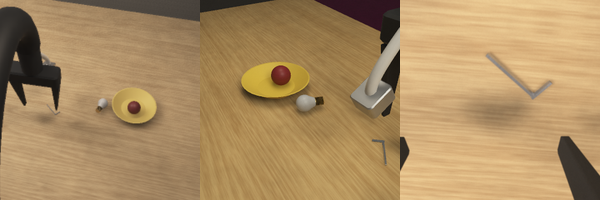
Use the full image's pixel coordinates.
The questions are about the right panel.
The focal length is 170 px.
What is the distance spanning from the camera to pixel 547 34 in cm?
11.8

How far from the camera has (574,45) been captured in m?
0.12

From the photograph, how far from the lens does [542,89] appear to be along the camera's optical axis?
13.5 cm

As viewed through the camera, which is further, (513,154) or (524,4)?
(513,154)

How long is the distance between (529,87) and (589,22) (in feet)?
0.20

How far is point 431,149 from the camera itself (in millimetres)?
178

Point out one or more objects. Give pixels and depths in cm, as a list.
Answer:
- hex key (516,79): 13.2 cm

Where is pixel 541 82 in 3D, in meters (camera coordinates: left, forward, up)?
(-0.034, 0.136, 0.014)

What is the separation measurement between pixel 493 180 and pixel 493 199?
0.04m

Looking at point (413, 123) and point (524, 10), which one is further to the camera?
point (413, 123)

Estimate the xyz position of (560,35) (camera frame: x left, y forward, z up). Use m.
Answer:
(-0.042, 0.118, 0.045)

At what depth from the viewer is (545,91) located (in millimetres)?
141

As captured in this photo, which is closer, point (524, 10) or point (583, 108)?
point (524, 10)

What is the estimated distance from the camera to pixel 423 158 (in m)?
0.19

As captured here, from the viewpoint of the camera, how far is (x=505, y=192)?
215 millimetres

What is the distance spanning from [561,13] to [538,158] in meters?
0.14

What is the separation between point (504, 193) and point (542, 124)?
0.12 metres

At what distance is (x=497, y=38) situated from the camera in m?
0.12
